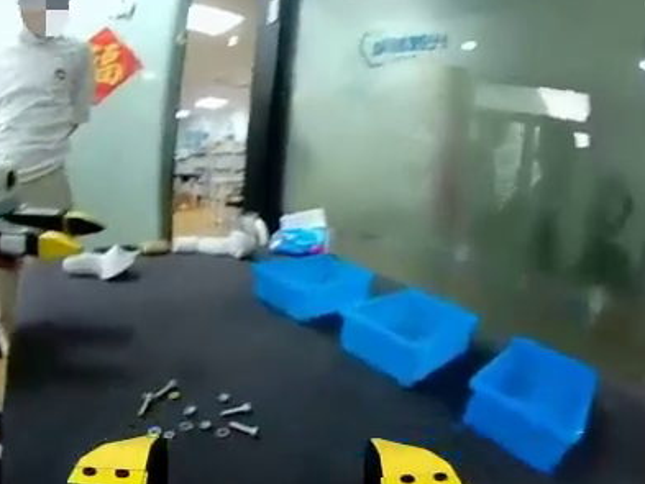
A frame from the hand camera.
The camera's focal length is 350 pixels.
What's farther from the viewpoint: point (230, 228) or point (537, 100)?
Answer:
Point (230, 228)
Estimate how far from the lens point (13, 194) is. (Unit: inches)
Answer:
11.2 inches
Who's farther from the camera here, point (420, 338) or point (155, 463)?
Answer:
Point (420, 338)
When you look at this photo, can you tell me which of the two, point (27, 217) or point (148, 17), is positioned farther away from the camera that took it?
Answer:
Point (148, 17)
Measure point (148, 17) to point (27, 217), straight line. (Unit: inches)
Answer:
68.0 inches
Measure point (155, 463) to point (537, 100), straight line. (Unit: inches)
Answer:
26.7 inches
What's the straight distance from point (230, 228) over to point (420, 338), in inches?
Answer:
20.8 inches
